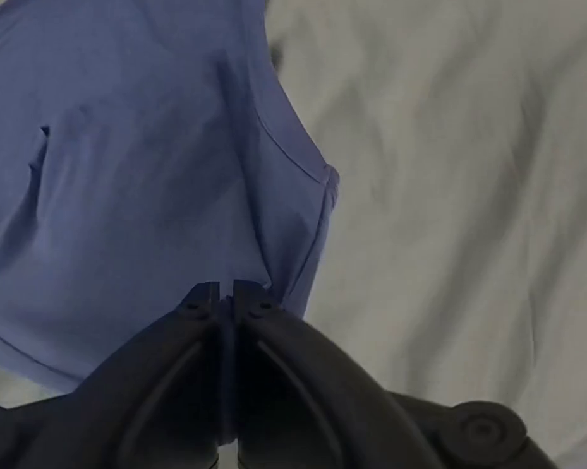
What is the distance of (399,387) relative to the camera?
0.578 feet

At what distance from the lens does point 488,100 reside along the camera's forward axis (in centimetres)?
19.3

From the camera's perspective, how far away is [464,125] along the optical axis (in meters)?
0.193

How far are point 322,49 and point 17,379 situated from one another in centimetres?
32.3

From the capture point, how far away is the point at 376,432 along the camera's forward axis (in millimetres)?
59

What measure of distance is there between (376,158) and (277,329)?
0.455ft

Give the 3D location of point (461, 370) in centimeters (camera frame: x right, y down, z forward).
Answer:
(8.8, 7.4, 17.2)

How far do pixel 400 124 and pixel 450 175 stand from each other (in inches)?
1.65

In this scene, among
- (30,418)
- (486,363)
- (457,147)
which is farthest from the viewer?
(457,147)

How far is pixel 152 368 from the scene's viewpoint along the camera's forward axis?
0.070 metres

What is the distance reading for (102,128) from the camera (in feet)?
0.725

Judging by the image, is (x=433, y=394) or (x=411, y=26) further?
(x=411, y=26)

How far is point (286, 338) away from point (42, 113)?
289mm

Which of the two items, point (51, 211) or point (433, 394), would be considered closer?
point (433, 394)

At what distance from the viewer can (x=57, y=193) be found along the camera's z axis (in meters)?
0.212

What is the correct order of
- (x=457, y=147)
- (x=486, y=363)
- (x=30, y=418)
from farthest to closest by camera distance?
1. (x=457, y=147)
2. (x=486, y=363)
3. (x=30, y=418)

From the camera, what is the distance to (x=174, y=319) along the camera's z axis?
87 millimetres

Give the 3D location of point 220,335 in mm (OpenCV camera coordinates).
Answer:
(-18, 27, 92)

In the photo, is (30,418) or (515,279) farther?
(515,279)

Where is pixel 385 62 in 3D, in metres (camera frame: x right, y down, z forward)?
(0.063, -0.105, 0.207)

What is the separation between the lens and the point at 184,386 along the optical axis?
0.075 m

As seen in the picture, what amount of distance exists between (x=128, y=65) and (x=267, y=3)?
0.397 feet

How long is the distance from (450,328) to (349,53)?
0.573 feet
